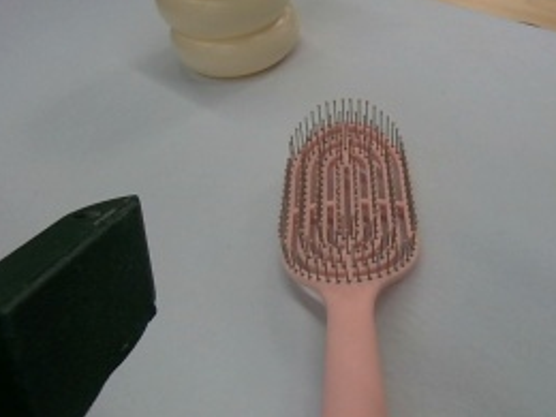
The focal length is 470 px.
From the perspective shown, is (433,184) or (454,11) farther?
(454,11)

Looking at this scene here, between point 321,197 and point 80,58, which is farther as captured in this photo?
point 80,58

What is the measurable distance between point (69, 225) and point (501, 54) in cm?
35.5

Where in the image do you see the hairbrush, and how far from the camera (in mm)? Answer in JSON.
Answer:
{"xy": [349, 236], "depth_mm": 232}

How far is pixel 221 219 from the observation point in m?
0.275

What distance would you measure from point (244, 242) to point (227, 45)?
0.168 metres

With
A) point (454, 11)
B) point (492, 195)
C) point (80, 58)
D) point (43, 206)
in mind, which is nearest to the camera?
point (492, 195)

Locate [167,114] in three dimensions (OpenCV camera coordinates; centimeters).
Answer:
(-7.8, -6.9, 35.6)

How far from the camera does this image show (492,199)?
0.248 metres

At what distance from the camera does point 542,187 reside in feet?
0.813

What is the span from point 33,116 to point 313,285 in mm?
281

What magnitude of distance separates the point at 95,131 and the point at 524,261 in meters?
0.298

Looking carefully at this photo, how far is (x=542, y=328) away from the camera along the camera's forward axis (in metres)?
0.194

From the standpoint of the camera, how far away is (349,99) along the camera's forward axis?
33.2cm

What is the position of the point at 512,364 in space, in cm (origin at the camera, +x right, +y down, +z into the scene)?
(10.1, 6.7, 18.6)

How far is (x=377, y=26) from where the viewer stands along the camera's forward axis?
1.306ft

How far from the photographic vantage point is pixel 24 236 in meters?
0.293

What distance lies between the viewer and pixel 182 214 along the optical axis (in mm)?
283
